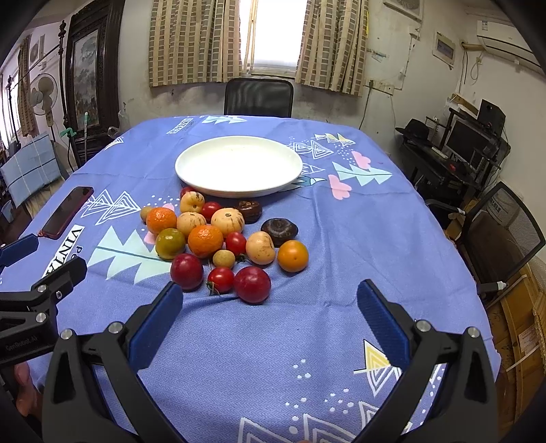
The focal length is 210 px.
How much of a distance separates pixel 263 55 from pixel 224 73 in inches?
12.27

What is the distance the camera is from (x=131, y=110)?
127.4 centimetres

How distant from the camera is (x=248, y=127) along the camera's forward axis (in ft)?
2.082

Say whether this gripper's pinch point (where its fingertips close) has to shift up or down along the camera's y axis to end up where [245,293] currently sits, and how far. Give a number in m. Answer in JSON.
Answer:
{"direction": "down", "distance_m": 0.036}

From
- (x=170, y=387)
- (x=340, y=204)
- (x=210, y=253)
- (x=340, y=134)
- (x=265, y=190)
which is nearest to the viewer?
(x=170, y=387)

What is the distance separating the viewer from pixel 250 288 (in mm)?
206

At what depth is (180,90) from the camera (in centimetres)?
123.5

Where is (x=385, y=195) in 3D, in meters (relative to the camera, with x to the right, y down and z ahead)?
(0.243, -0.059, 0.395)

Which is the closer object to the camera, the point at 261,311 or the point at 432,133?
the point at 261,311

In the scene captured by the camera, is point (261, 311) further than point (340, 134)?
No

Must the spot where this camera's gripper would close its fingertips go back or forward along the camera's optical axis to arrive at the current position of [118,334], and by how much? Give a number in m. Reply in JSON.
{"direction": "back", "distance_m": 0.075}

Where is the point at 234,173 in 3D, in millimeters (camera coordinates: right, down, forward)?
(-73, -99, 411)

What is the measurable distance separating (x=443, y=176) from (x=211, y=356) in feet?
4.564

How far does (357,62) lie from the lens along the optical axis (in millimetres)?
989

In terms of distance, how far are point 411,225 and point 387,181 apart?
15.5 centimetres

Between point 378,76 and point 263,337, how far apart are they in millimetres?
1733

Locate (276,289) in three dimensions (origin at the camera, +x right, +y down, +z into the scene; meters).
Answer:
(0.007, 0.076, 0.233)

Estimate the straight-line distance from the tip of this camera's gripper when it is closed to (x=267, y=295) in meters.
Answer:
0.095

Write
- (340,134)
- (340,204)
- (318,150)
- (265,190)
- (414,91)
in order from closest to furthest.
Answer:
(265,190) → (340,204) → (318,150) → (340,134) → (414,91)

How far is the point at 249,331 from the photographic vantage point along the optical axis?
0.629 feet

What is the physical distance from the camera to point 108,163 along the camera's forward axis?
0.424m

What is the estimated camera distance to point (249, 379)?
15.3cm

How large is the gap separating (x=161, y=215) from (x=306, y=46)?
1376 mm

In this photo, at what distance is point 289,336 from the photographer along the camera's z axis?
189 mm

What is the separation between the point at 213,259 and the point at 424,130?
165.4 cm

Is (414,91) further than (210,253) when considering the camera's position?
Yes

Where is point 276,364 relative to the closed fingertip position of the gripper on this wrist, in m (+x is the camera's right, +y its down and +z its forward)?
(0.004, 0.097, 0.036)
